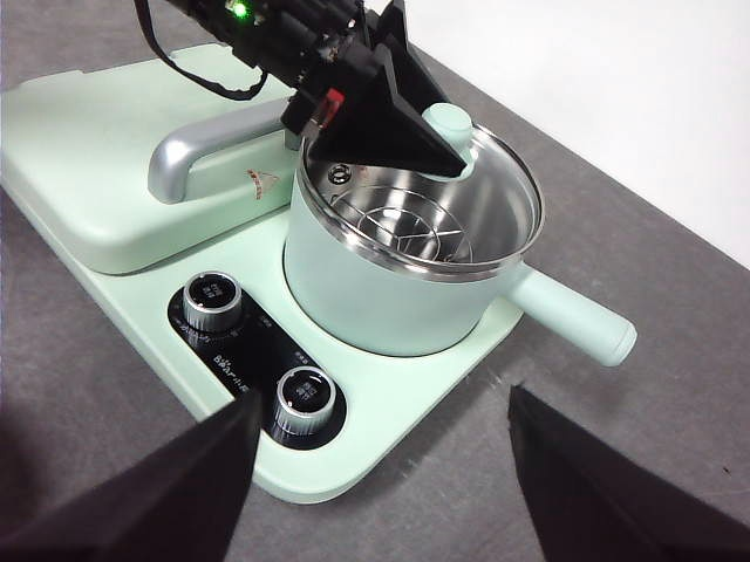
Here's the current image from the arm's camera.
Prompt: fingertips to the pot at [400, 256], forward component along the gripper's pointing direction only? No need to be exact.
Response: 16 cm.

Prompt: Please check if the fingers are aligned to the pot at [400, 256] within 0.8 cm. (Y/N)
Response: N.

